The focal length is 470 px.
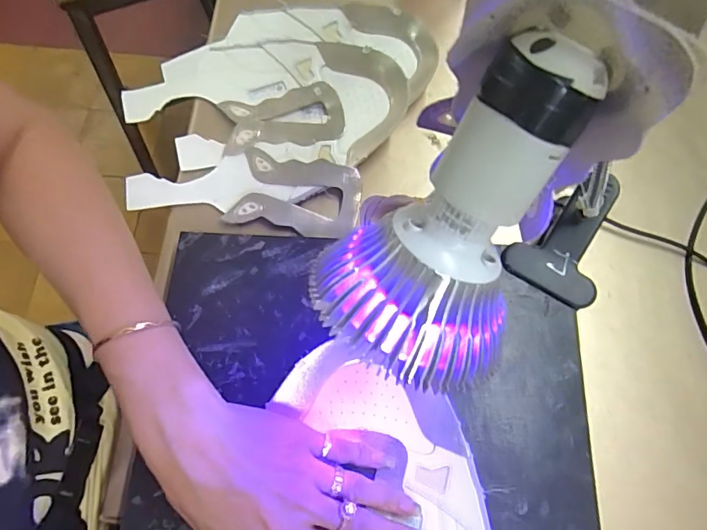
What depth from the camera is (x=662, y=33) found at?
12.3cm

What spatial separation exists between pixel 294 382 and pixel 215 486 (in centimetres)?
8.2

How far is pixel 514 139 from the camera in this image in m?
0.15

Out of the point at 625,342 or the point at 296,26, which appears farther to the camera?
the point at 296,26

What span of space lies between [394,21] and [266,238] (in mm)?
257

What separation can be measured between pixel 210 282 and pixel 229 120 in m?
0.16

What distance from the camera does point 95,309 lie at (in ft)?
0.91

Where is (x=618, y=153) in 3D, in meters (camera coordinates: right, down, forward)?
(0.090, -0.038, 0.160)

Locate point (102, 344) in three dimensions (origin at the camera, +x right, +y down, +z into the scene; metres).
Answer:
(-0.141, 0.045, 0.265)

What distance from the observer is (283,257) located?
36.4cm

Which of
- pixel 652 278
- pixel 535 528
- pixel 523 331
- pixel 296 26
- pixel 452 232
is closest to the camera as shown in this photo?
pixel 452 232

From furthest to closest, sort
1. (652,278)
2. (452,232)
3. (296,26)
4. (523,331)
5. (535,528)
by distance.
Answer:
1. (296,26)
2. (652,278)
3. (523,331)
4. (535,528)
5. (452,232)

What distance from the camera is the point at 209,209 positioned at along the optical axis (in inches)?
15.69

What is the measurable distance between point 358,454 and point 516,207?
20.3cm

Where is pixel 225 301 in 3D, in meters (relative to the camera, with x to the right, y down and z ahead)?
(-0.096, 0.027, 0.351)

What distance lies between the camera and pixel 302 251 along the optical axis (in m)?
0.36

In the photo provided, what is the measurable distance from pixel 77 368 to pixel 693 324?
498 millimetres

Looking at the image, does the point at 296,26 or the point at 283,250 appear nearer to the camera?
the point at 283,250

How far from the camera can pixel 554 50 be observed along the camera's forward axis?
13.8 centimetres

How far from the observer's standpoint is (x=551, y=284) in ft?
1.17

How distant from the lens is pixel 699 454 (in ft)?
1.15

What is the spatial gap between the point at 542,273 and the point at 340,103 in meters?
0.23

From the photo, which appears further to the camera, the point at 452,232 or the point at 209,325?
the point at 209,325
